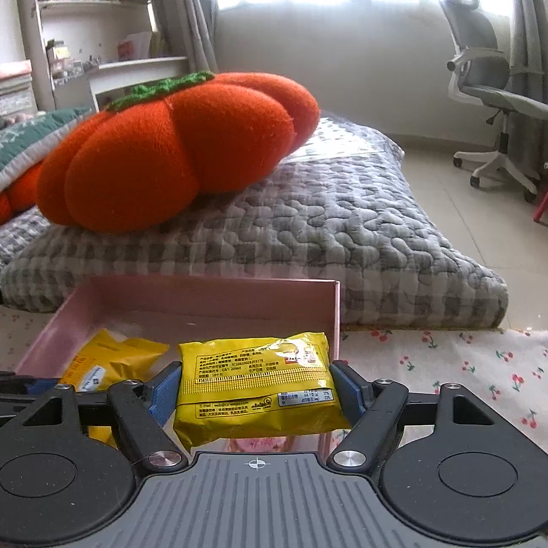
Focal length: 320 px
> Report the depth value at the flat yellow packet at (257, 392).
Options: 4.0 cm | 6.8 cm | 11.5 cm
11.5 cm
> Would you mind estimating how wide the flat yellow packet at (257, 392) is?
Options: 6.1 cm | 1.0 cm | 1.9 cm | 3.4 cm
6.1 cm
